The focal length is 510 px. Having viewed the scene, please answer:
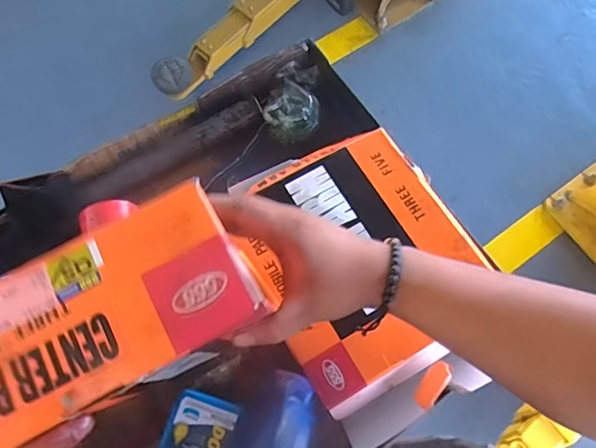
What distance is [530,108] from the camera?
5.270 feet

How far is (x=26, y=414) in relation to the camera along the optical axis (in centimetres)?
25.5

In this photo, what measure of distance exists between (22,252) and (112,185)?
0.122 metres

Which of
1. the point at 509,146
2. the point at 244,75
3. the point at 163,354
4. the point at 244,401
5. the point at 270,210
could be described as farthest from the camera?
the point at 509,146

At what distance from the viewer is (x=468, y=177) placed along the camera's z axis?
5.447ft

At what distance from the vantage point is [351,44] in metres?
1.707

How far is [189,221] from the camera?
278 mm

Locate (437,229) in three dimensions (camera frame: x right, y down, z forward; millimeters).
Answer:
(148, 6, 538)

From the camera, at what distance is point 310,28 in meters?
1.716

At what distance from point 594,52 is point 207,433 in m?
1.745

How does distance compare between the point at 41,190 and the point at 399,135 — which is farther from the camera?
the point at 399,135

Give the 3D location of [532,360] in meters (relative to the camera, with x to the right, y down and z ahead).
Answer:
(0.155, 0.090, 0.336)

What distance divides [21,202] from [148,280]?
36.9cm

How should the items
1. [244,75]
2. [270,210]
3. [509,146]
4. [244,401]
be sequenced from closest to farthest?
[270,210] < [244,401] < [244,75] < [509,146]

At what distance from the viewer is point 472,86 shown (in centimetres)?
167.9

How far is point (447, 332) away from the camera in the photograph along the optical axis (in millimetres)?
361

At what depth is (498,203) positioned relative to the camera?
5.295ft

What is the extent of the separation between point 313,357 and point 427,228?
0.180 m

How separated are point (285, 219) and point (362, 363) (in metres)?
0.209

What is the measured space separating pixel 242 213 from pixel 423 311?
0.146 m

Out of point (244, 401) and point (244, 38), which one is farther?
point (244, 38)

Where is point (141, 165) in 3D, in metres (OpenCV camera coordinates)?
(-0.189, -0.071, 0.613)
